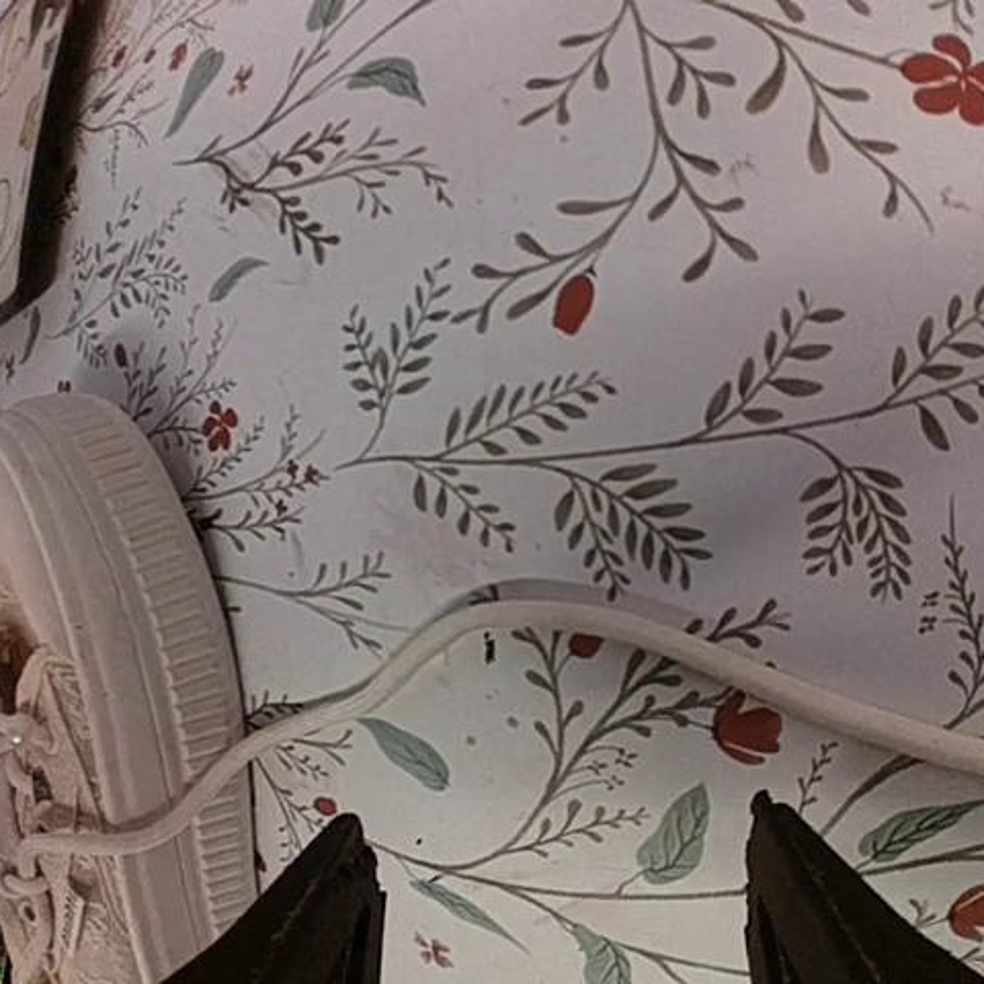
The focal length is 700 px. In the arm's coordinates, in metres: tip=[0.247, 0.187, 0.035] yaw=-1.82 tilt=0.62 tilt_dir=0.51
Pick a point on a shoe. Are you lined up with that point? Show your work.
Shoe: at (105, 681)
Where the gripper would land if lowered vertically: (632, 774)
Gap right in the image ≈ -0.113 m
Gap up in the image ≈ 0.010 m
Image right, in the arm's axes = (cos(yaw), sin(yaw)) = (cos(-1.82), sin(-1.82)) = (-0.247, -0.969)
Image up, in the arm's axes = (-sin(yaw), cos(yaw)) = (0.969, -0.247)
Move = gap right · image right + gap up · image up = -0.113 · (-0.247, -0.969) + 0.010 · (0.969, -0.247) = (0.038, 0.107) m
New position = tip + move = (0.247, 0.187) + (0.038, 0.107) = (0.285, 0.294) m
Distance to move = √(0.038² + 0.107²) = 0.114 m
Lined up (within 0.02 m)? 0.114 ≥ 0.02, so no
